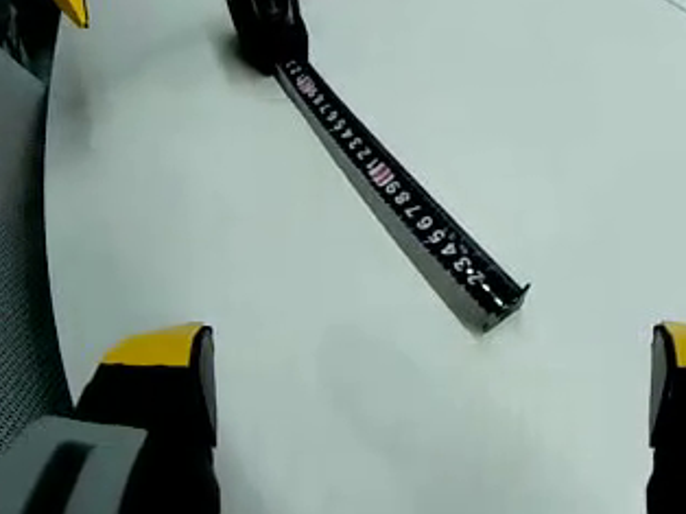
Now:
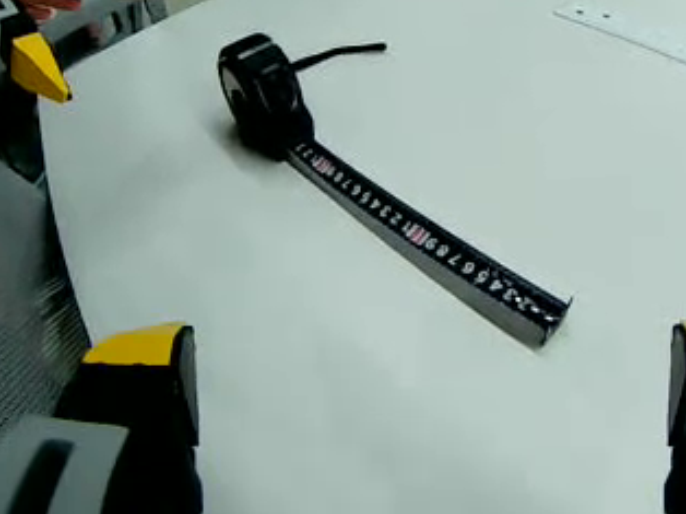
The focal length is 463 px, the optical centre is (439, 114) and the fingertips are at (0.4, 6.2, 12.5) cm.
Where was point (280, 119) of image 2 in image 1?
[270, 30]
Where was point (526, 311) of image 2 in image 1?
[474, 287]
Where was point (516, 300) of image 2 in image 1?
[467, 272]
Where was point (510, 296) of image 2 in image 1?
[461, 265]
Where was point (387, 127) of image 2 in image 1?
[388, 55]
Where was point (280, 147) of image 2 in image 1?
[270, 61]
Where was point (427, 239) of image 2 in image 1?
[389, 181]
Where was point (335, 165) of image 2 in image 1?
[318, 86]
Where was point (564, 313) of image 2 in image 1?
[518, 300]
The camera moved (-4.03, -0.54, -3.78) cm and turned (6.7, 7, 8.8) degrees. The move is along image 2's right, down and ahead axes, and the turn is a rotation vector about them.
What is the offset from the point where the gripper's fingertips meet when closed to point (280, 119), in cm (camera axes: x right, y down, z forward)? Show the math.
Same point in image 1: (270, 30)
Lens distortion: small
With the camera's turn undone = (270, 30) rotated by (-6.7, -7, -8.8) degrees = (198, 114)
Disparity in x = 198 − 280 = -82 px
Pixels from centre = 198 − 439 = -241 px
Depth = (focal length × move right − pixels from centre × move ahead) ÷ disparity = (463 × (-4.03) − (-241) × (-3.78)) ÷ (-82) = (-1865.89 − 910.98) ÷ (-82) = -2776.87 ÷ (-82) = 33.9 cm
Right of the camera ≈ -12.1 cm
Down from the camera ≈ 0.4 cm
From the fingertips = (right, down, depth) − fingertips = (-12.1, 0.4, 33.9) − (0.4, 6.2, 12.5) = (-12.5, -5.8, 21.4) cm
Is that point where the fingertips would close? no
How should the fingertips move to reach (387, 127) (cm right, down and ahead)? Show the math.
Same point in image 1: (388, 55)
Lens distortion: small
With the camera's turn undone = (388, 55) rotated by (-6.7, -7, -8.8) degrees = (326, 122)
Disparity in x = 326 − 387 = -61 px
Pixels from centre = 326 − 439 = -113 px
Depth = (focal length × move right − pixels from centre × move ahead) ÷ disparity = (463 × (-4.03) − (-113) × (-3.78)) ÷ (-61) = (-1865.89 − 427.14) ÷ (-61) = -2293.03 ÷ (-61) = 37.6 cm
Right of the camera = (x − centre x) × depth ÷ focal length = (387 − 439) × 37.6 ÷ 463 = -4.2 cm
Down from the camera = (y − centre y) × depth ÷ focal length = (127 − 114) × 37.6 ÷ 463 = 1.1 cm
From the fingertips = (right, down, depth) − fingertips = (-4.2, 1.1, 37.6) − (0.4, 6.2, 12.5) = (-4.6, -5.1, 25.1) cm
Is that point where the fingertips would close? no
